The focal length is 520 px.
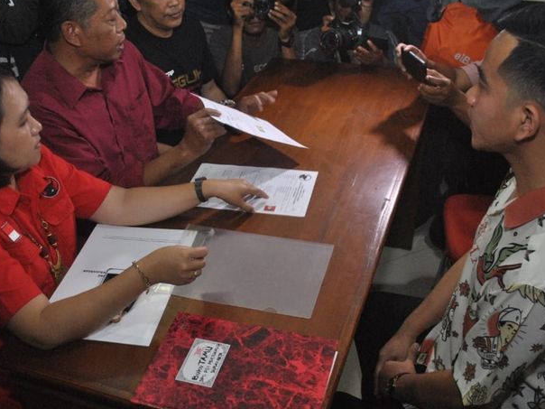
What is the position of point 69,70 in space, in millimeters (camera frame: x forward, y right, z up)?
(1510, -582, 384)

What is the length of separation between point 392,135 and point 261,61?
39.9 inches

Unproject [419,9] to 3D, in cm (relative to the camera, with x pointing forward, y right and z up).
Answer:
(240, 68, 90)

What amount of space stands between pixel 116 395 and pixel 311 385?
0.35 meters

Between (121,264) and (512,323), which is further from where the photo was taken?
(121,264)

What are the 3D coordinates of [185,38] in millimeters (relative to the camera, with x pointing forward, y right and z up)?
(2143, -356, 680)

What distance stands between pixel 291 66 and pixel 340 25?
0.82 ft

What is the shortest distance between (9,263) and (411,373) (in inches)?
34.2

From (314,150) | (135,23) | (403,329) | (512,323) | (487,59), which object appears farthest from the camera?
(135,23)

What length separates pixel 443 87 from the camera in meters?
1.65

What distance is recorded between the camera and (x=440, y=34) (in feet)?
7.00

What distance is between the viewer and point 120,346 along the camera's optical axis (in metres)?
1.02

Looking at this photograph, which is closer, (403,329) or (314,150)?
(403,329)

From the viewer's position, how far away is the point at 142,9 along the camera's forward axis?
78.6 inches

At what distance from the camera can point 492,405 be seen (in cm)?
102

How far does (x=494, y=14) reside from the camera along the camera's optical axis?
7.26 feet

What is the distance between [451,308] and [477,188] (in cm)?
98

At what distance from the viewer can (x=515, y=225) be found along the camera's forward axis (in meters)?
0.94

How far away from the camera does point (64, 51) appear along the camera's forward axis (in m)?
1.49

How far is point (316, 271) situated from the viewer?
1.15 metres

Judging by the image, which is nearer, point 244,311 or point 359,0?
point 244,311

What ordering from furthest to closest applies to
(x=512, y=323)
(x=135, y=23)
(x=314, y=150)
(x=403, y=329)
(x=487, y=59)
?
1. (x=135, y=23)
2. (x=314, y=150)
3. (x=403, y=329)
4. (x=487, y=59)
5. (x=512, y=323)

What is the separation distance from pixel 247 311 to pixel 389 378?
1.27 ft
